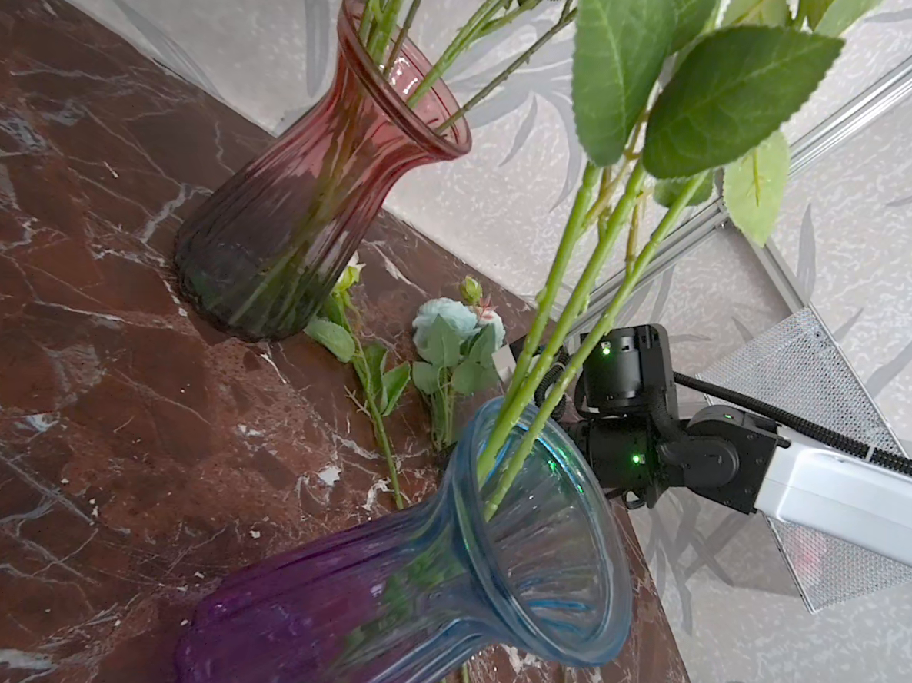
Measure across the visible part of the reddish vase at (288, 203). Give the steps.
Real size ≈ 22.6 cm
Opposite edges: (195, 307), (423, 56)
Apparent size = √((423 - 195)² + (307 - 56)²) = 339 px
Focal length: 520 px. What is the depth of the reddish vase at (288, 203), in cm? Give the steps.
Distance = focal length · real size / apparent size = 520 · 22.6 / 339 = 34.7 cm
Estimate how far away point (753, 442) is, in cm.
37.5
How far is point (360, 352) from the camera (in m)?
0.48
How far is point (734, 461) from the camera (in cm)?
37.4
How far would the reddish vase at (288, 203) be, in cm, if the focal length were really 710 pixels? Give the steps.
Distance = focal length · real size / apparent size = 710 · 22.6 / 339 = 47.3 cm
